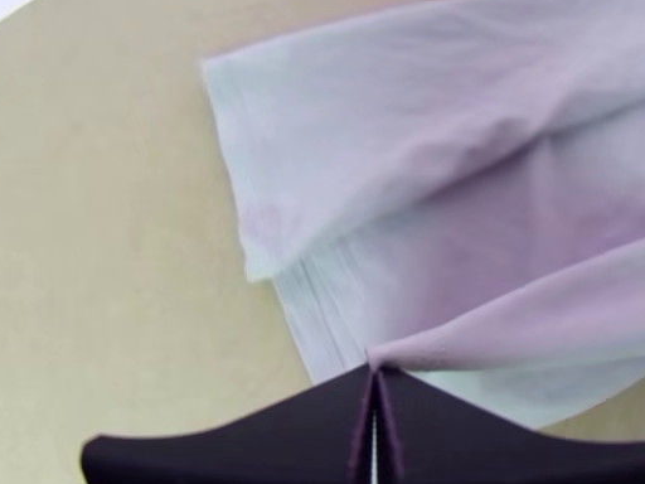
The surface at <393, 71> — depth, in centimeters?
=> The surface at <393, 71> sits about 25.1 centimeters away.
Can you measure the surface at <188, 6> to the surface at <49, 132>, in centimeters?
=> The distance is about 13.3 centimeters.
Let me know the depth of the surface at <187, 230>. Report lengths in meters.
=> That's 0.233 meters.
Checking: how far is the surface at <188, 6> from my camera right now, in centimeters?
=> Roughly 27.5 centimeters from the viewpoint.
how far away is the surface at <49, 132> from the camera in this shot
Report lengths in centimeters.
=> Somewhere near 25.7 centimeters.
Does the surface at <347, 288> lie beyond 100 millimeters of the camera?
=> Yes.
